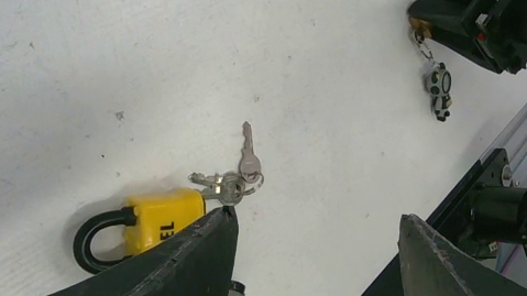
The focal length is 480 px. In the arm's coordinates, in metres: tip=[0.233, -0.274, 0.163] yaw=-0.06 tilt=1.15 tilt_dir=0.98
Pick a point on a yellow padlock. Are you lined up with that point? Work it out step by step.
Yellow padlock: at (155, 218)
Going straight down, the gripper lands at: (108, 200)
Offset right in the picture ≈ 0.014 m
Offset up in the picture ≈ -0.008 m
Picture right, in the arm's axes = (cos(yaw), sin(yaw)) = (cos(-0.06), sin(-0.06)) = (0.998, -0.060)
Picture up, in the arm's axes = (-sin(yaw), cos(yaw)) = (0.060, 0.998)
Move = offset right × picture right + offset up × picture up = 0.014 × (0.998, -0.060) + (-0.008) × (0.060, 0.998) = (0.013, -0.009) m
New position = tip + move = (0.233, -0.274) + (0.013, -0.009) = (0.246, -0.283) m
Length of the move = √(0.013² + (-0.009)²) = 0.016 m
Lined up (within 0.02 m)? 0.016 < 0.02, so yes
